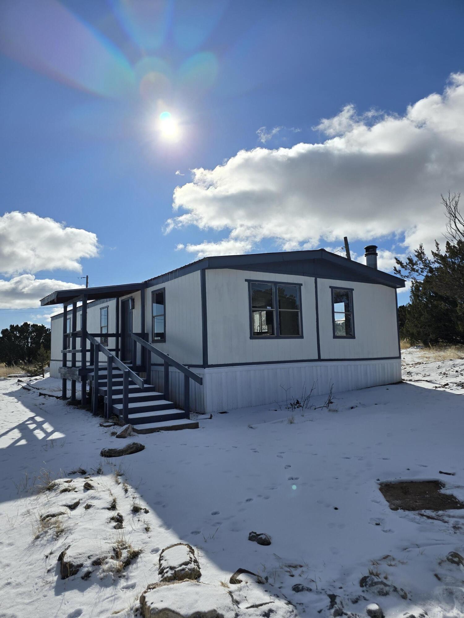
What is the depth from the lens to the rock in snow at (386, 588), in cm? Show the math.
Edge pixels: (360, 578), (407, 598)
Physical size parallel to the image plane: about 34.9 cm
Size in pixels = sqrt((407 - 360)^2 + (598 - 578)^2) = 51 px
Focal length: about 400 px
Depth = focal length * physical size / size in pixels = 400 * 34.9 / 51 = 273.7 cm
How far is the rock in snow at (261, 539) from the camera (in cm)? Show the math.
Edge pixels: (248, 537), (271, 541)
Physical size parallel to the image plane: about 21.5 cm
Size in pixels = sqrt((271 - 248)^2 + (541 - 537)^2) = 23 px
Depth = focal length * physical size / size in pixels = 400 * 21.5 / 23 = 373.9 cm
